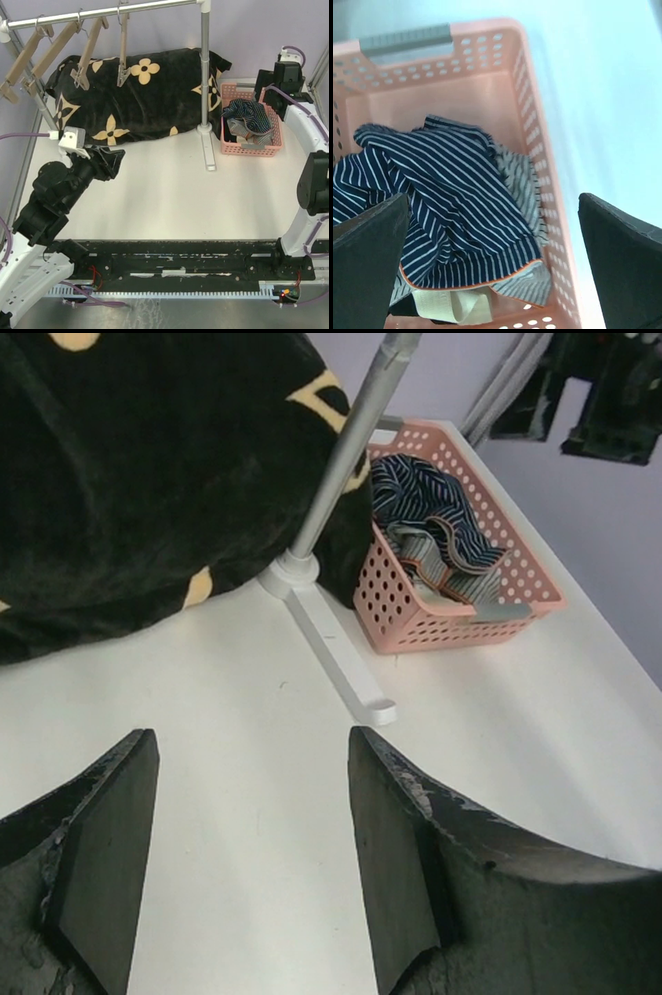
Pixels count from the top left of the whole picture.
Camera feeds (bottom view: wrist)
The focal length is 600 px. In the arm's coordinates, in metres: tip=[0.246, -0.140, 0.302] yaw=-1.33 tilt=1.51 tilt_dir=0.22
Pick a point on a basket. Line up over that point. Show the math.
Basket: pixel (397, 609)
Spot straight below the gripper: (111, 954)
Gap right in the picture ~ 0.218 m
Gap up in the picture ~ 0.296 m
Picture right, in the arm's axes = (cos(yaw), sin(yaw)) = (cos(-1.33), sin(-1.33)) = (0.238, -0.971)
Picture up, in the arm's axes = (-sin(yaw), cos(yaw)) = (0.971, 0.238)
Move = gap right * picture right + gap up * picture up = 0.218 * (0.238, -0.971) + 0.296 * (0.971, 0.238) = (0.339, -0.141) m
Target = tip + move = (0.246, -0.140) + (0.339, -0.141) = (0.585, -0.281) m
Distance to move = sqrt(0.339**2 + (-0.141)**2) = 0.367 m
Lined up to begin with (within 0.02 m)? 0.367 >= 0.02, so no
